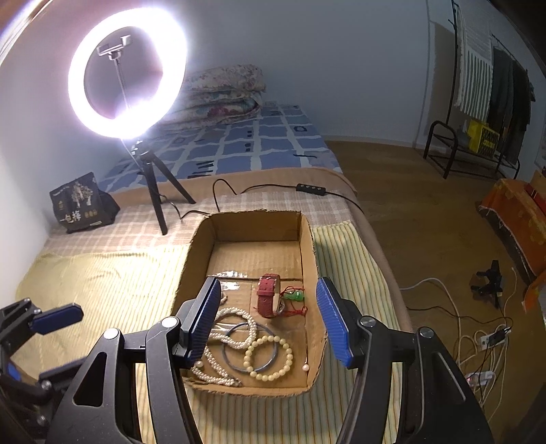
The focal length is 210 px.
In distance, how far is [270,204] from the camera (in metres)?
0.45

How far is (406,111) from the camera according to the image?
51.26 inches

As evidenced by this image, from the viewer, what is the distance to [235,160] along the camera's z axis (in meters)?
0.67

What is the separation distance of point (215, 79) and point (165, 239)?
0.86 metres

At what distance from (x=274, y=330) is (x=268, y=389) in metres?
0.08

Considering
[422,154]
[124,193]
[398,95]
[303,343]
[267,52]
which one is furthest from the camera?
[422,154]

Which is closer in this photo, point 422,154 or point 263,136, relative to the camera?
point 263,136

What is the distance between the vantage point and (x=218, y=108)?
953 mm

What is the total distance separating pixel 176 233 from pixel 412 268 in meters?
0.81

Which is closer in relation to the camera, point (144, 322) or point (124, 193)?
point (144, 322)

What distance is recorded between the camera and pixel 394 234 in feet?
2.67

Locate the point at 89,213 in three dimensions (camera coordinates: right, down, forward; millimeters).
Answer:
(-487, -36, 417)

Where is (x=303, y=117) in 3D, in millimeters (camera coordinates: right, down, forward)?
(195, -605, 1043)

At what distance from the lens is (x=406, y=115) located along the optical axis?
4.374 ft

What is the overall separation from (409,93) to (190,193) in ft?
6.04

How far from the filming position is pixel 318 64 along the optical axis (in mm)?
1141

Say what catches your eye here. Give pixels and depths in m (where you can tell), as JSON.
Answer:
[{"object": "green pendant", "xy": [295, 295], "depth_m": 0.284}, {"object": "pearl necklace", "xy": [235, 328]}, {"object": "black bag", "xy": [80, 205]}, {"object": "bed", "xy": [102, 283], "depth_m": 0.314}, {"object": "red watch", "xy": [268, 295], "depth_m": 0.238}, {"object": "cream bead bracelet", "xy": [273, 376]}]

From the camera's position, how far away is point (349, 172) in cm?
119.9
